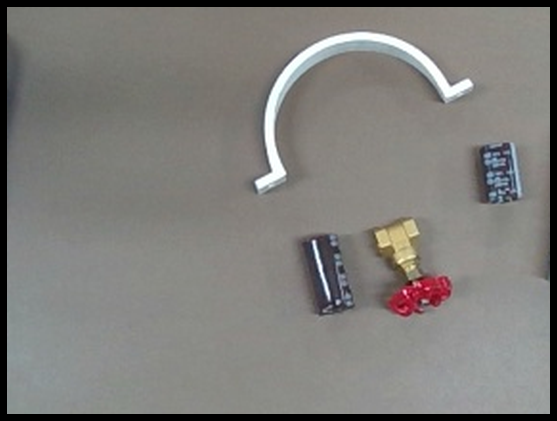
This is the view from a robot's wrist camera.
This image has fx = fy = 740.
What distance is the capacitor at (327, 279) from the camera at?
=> 0.586 m.
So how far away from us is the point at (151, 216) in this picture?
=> 0.630 m.
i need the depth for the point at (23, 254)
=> 0.634 m.
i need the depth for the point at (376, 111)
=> 0.629 m.
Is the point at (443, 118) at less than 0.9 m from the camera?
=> Yes.
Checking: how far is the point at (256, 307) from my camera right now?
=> 0.613 m.
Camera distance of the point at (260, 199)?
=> 0.625 m.
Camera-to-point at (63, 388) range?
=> 0.615 m.
